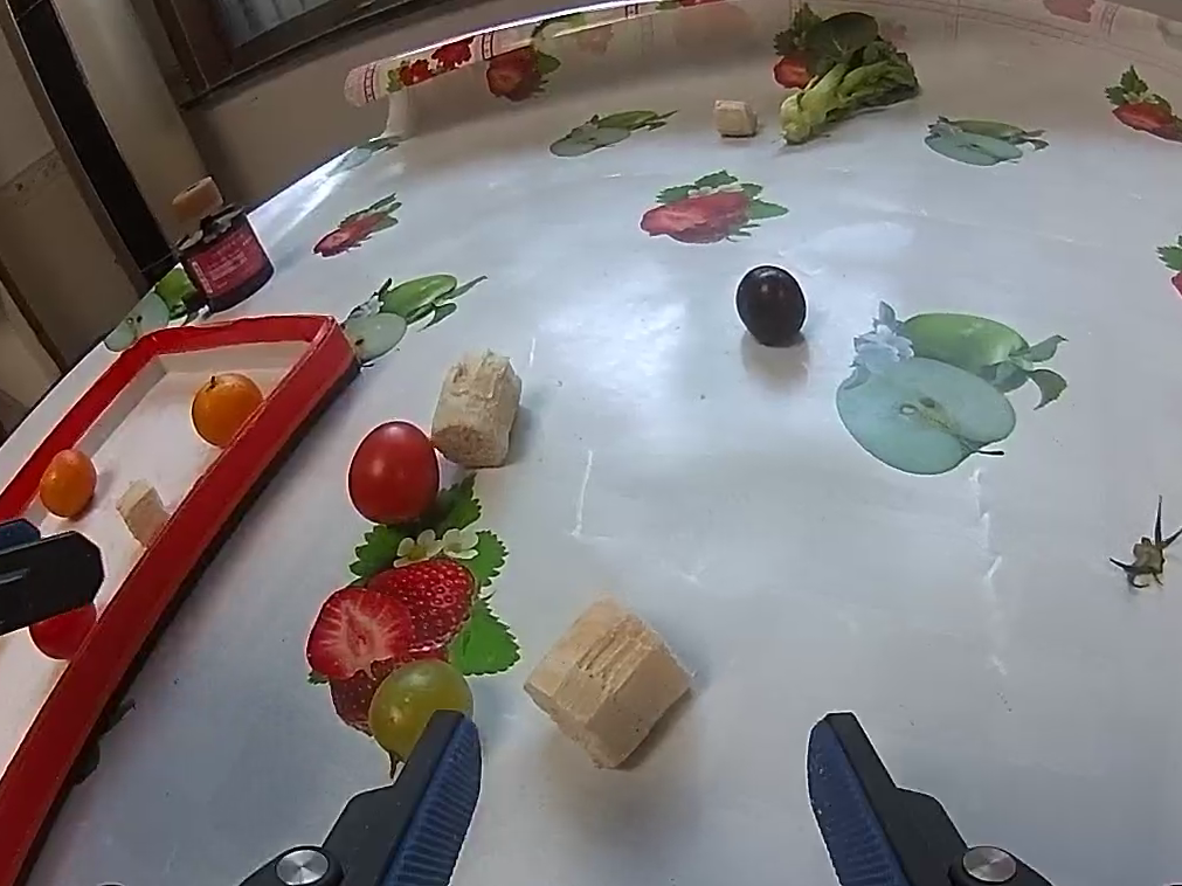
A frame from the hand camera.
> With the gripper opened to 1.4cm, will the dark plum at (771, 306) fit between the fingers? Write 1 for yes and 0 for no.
0
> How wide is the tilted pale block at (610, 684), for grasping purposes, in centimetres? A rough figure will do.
3
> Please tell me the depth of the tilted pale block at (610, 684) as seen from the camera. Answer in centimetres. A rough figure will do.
16
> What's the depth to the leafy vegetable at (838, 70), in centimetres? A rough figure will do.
40
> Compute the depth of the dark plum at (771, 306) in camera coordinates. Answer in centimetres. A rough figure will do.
24
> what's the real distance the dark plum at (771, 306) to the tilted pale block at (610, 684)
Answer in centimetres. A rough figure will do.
15
